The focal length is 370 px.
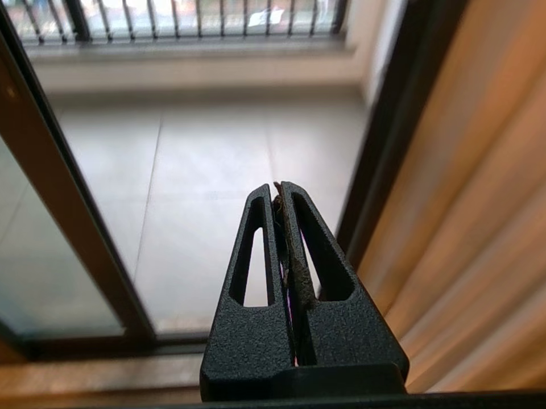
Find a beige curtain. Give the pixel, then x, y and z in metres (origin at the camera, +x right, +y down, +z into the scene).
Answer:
[507, 199], at (0.274, -0.006, 0.444)

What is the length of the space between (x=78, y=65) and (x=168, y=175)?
90.0 cm

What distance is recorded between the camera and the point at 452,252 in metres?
0.553

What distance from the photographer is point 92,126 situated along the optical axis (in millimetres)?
1978

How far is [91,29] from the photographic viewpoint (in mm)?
1961

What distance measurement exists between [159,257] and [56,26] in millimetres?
1472

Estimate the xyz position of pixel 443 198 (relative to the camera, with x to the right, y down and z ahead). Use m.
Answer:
(0.241, -0.008, 0.534)

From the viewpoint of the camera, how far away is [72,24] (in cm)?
190.9

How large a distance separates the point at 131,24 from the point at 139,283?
1.451 meters

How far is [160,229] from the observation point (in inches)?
61.17

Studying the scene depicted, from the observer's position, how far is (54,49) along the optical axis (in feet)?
6.339

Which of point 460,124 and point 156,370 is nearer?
point 460,124

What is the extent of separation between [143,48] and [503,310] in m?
2.068

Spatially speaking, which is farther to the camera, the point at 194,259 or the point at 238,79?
the point at 238,79

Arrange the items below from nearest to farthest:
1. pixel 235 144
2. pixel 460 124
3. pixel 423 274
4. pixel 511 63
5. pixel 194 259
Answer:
1. pixel 511 63
2. pixel 460 124
3. pixel 423 274
4. pixel 194 259
5. pixel 235 144

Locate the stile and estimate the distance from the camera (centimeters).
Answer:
(36, 165), 60.9 centimeters

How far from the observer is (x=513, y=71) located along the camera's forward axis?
15.37 inches

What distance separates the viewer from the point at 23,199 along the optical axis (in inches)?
26.77

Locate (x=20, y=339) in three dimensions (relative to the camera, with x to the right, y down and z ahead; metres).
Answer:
(-0.807, 0.431, 1.089)
